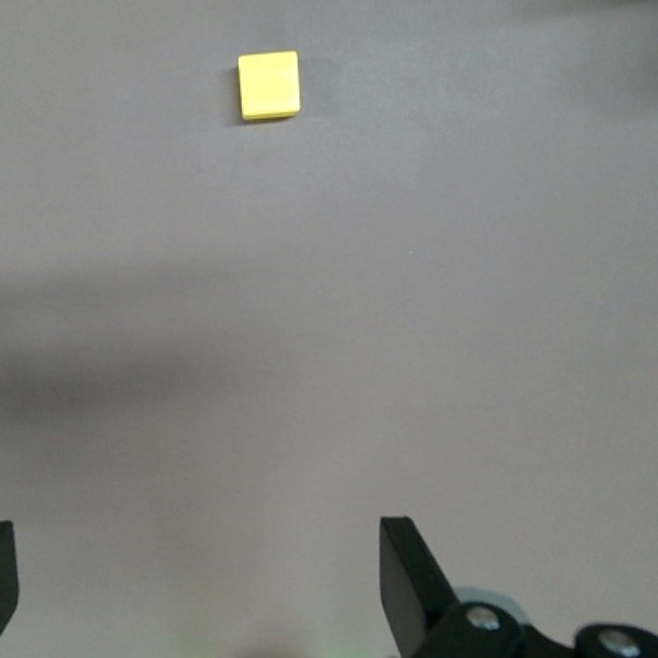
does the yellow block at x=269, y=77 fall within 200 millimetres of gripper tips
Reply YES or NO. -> NO
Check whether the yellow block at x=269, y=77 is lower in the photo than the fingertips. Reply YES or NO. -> NO
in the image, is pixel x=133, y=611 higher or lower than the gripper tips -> lower
